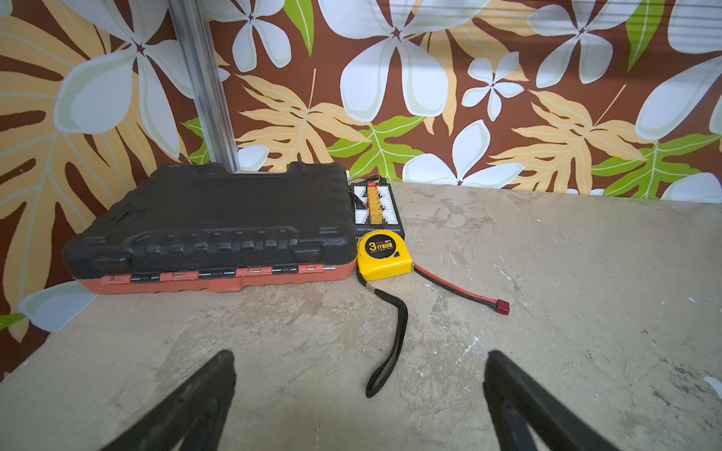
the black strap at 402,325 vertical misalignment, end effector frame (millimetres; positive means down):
95
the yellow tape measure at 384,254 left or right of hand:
right
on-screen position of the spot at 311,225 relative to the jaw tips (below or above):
above
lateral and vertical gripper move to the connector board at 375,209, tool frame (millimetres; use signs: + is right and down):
[26, 55]
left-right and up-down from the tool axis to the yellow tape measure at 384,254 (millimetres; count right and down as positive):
[31, 65]
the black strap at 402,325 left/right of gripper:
right
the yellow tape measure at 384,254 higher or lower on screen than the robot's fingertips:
higher
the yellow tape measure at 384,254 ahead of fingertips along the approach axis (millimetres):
172
